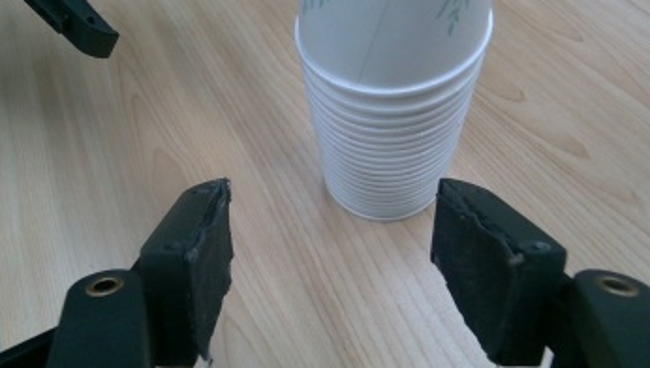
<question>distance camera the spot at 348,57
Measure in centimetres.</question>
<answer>13.2 cm.</answer>
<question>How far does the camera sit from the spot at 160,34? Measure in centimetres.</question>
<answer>33.1 cm.</answer>
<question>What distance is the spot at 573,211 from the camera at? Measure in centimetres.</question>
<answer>22.9 cm.</answer>
